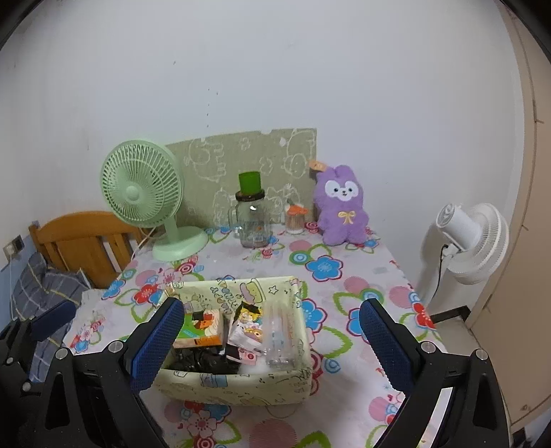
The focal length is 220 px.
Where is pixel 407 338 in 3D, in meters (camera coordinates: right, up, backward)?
(0.055, -0.046, -0.070)

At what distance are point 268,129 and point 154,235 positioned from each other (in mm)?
510

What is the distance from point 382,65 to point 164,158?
640mm

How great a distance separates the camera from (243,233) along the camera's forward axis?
1.788 feet

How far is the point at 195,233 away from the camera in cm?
61.9

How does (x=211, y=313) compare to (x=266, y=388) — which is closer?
(x=266, y=388)

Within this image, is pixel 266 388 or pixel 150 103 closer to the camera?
pixel 266 388

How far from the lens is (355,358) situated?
264mm

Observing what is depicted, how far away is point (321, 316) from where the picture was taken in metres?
0.348

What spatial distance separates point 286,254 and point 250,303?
0.752 ft

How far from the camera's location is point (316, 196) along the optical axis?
58.0 centimetres

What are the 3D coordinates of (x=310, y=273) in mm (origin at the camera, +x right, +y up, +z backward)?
(75, -104, -455)

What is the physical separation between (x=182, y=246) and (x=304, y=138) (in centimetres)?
45.1

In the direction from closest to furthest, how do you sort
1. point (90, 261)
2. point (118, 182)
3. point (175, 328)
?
point (175, 328), point (118, 182), point (90, 261)

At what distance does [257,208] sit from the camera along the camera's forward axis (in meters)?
0.523

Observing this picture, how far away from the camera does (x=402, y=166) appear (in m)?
0.603

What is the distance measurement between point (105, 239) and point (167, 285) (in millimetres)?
673

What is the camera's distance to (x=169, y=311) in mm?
91

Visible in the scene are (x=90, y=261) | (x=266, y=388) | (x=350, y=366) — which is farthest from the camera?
(x=90, y=261)

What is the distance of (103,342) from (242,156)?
0.578 m

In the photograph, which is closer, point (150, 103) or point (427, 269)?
point (150, 103)

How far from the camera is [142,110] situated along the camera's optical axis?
523 millimetres

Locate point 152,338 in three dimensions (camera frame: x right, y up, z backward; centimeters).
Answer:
(-5.0, -4.6, -7.1)
